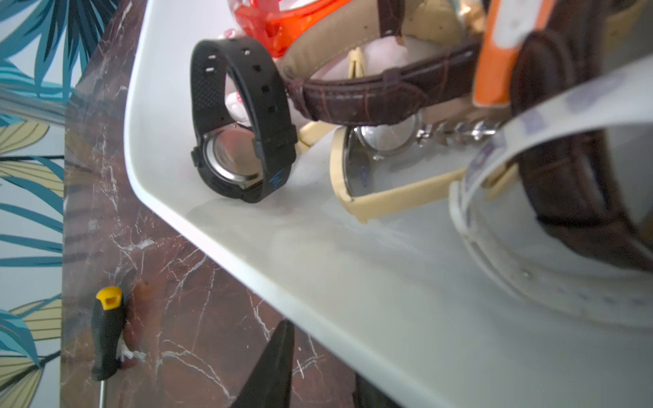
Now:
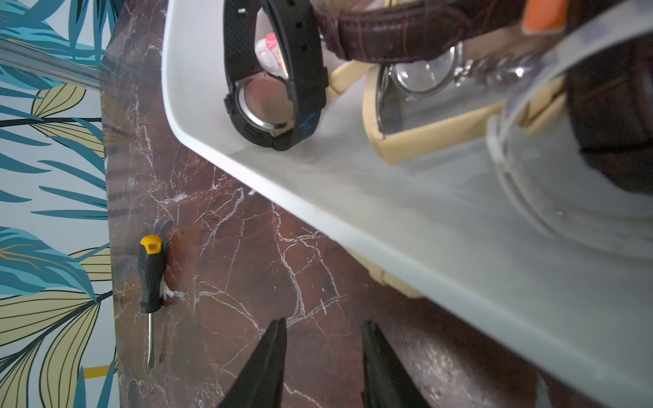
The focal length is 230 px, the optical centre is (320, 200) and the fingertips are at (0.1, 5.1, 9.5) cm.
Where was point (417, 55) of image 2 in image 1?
[380, 120]
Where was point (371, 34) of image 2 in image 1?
[335, 102]
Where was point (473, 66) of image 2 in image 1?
[433, 129]
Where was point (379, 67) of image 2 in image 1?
[345, 127]
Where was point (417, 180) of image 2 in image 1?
[390, 235]
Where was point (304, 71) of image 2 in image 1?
[271, 130]
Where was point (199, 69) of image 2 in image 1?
[167, 120]
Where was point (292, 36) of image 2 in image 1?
[258, 99]
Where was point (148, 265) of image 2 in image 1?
[103, 322]
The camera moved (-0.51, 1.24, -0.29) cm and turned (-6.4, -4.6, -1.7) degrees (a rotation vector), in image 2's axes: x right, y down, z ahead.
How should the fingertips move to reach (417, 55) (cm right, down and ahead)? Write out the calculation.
In image 1: (380, 120)
Lens distortion: small, but non-square pixels can throw off triangulation
Estimated depth ~ 8.0 cm
Right of the camera ~ 3.4 cm
Down from the camera ~ -4.7 cm
Offset = (right, down, depth) - fingertips = (3.4, -4.7, 8.0) - (0.1, 5.1, 9.5) = (3.3, -9.8, -1.5) cm
Between the fingers? no
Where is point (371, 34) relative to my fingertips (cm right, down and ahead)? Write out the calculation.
In image 1: (335, 102)
Lens distortion: small, but non-square pixels can throw off triangulation
Estimated depth ~ 8.0 cm
Right of the camera ~ 1.8 cm
Down from the camera ~ -5.4 cm
Offset = (right, down, depth) - fingertips = (1.8, -5.4, 8.0) - (0.1, 5.1, 9.5) = (1.7, -10.5, -1.5) cm
Between the fingers? no
